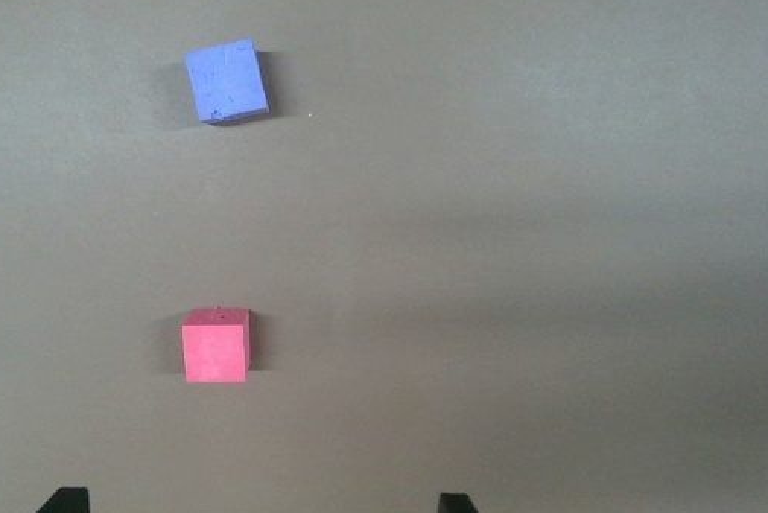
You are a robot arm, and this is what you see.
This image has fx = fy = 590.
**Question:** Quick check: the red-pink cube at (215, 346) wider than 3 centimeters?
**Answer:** yes

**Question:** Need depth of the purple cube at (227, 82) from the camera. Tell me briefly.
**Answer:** I'd say 51.7 centimeters.

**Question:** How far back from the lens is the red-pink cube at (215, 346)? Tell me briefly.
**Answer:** Somewhere near 57.6 centimeters.

